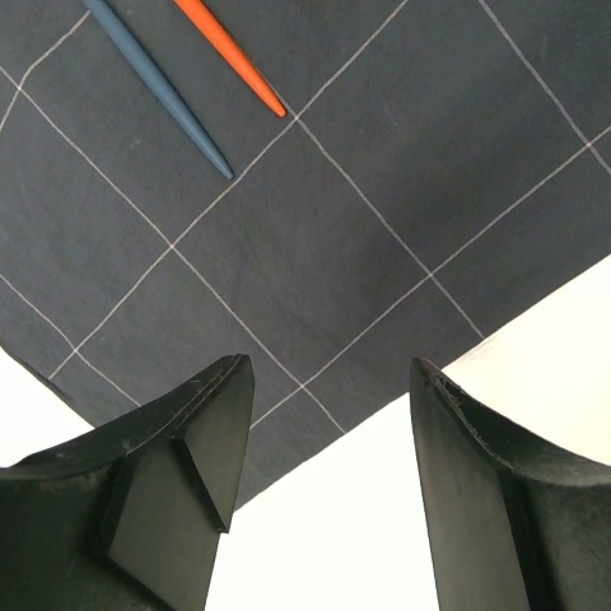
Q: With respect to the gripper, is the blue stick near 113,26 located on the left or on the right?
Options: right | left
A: left
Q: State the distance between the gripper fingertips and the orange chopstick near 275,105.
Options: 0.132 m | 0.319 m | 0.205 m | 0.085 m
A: 0.132 m
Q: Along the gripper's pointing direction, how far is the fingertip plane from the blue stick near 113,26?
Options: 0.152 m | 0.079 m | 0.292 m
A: 0.152 m
